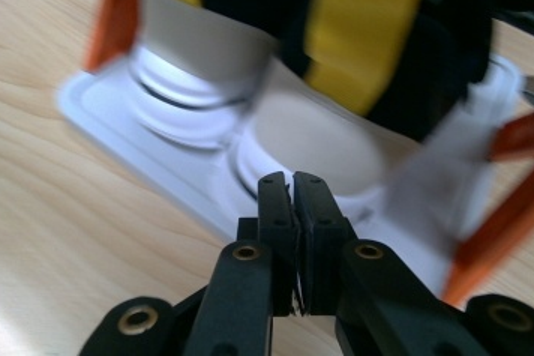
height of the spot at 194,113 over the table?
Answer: ~3.6 centimetres.
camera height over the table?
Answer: ~16.3 centimetres.
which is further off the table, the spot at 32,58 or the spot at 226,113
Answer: The spot at 226,113.
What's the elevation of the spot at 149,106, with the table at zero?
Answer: ~3.2 centimetres.
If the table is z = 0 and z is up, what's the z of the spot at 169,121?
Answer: ~2.9 centimetres.
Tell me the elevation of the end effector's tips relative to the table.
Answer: ~6.6 centimetres.
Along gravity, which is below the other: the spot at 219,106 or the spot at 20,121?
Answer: The spot at 20,121.
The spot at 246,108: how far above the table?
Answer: ~3.5 centimetres.
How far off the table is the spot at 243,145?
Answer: ~2.8 centimetres.
